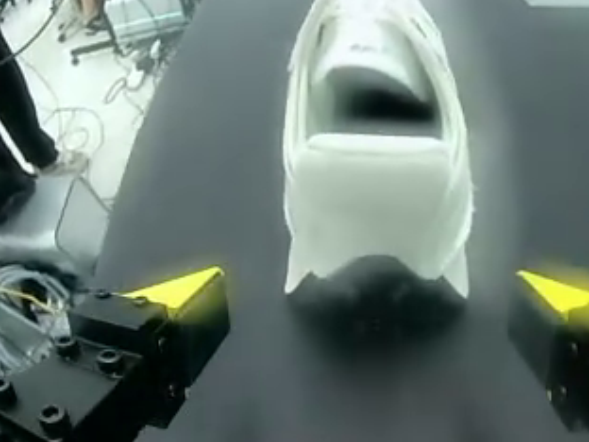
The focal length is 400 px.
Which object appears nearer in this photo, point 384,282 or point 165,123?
point 384,282

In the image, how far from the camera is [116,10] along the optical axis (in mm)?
1661

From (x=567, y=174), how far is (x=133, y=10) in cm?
201.4

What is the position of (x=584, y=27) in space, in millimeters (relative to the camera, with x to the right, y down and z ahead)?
(296, -189, 294)

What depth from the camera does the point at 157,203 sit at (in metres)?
0.266

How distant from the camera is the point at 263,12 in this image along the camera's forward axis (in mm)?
388

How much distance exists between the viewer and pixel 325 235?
0.151 meters

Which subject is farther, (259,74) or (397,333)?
(259,74)

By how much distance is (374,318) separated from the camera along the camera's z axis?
0.197 m

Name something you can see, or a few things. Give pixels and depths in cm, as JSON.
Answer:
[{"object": "shoe", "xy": [372, 150], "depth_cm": 12.5}]

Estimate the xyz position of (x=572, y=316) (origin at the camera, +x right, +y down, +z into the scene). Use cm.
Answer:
(5.4, 2.3, 6.6)

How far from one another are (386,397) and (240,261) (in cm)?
10.9

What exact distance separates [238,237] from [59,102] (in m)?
2.015

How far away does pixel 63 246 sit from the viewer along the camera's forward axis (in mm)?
880

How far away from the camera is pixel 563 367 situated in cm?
6.4

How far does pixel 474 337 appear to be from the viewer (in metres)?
0.180

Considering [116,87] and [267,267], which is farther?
[116,87]

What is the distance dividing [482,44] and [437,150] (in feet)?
0.831
